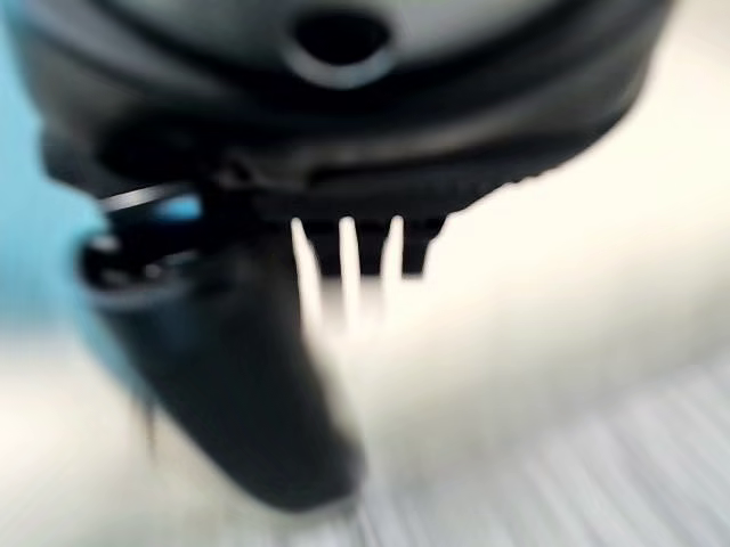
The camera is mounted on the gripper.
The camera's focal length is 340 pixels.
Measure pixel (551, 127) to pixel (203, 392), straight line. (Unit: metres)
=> 0.081 m.
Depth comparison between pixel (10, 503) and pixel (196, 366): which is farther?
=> Pixel (10, 503).
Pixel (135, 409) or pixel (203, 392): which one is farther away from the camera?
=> Pixel (135, 409).
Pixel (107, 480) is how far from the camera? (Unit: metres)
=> 0.247 m.
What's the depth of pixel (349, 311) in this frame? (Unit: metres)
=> 0.298 m.
